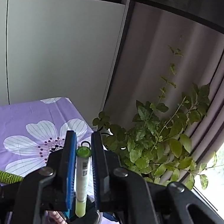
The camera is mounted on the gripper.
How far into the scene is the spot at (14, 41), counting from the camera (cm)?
Looks like 54.5 cm.

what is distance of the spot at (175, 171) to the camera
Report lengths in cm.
Approximately 66.8 cm.

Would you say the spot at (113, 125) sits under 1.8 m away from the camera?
yep

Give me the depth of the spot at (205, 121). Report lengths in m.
Approximately 0.668 m.

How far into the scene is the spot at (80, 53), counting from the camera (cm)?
The depth is 75.8 cm.

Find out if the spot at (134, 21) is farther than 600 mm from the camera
yep

